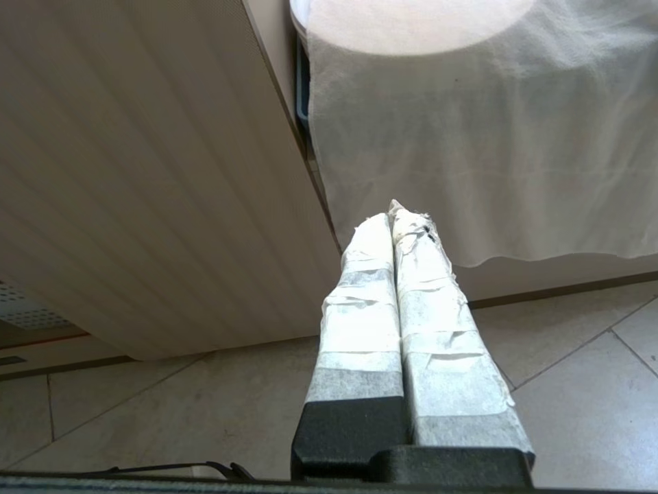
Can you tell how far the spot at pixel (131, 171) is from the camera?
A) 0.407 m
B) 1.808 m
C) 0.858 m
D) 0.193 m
A)
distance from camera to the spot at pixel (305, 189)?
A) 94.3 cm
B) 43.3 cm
B)
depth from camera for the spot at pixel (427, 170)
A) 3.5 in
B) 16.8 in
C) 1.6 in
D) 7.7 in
B)
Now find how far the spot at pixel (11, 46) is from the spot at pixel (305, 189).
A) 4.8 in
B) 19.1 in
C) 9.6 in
C)
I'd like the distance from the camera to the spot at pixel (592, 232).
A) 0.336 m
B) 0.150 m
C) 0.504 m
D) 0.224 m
C)
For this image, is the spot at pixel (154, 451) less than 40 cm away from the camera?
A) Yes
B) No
B)
